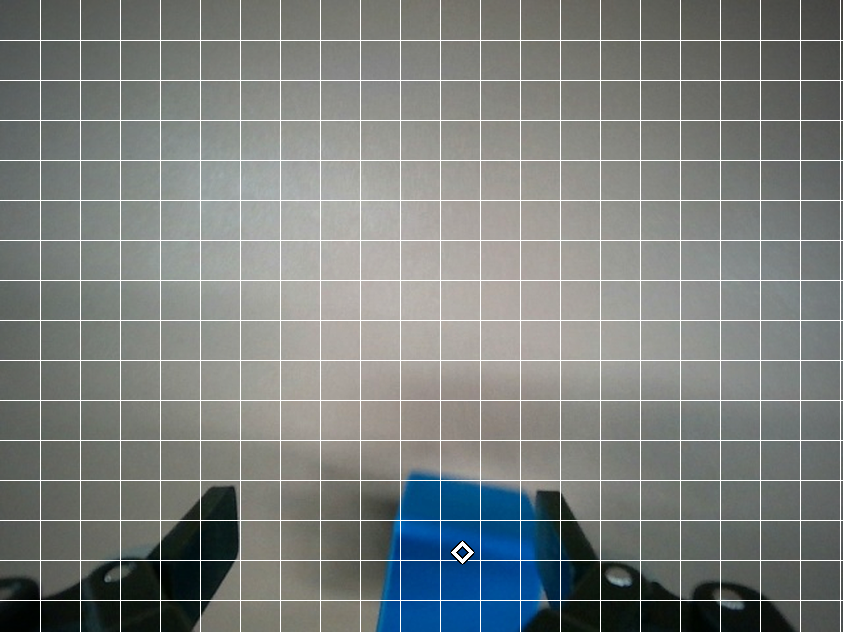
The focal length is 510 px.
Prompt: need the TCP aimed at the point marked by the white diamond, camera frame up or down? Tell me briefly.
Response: Down, toward the point marked by the white diamond.

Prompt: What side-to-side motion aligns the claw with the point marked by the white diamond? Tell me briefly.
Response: Roughly 2.3 cm right.

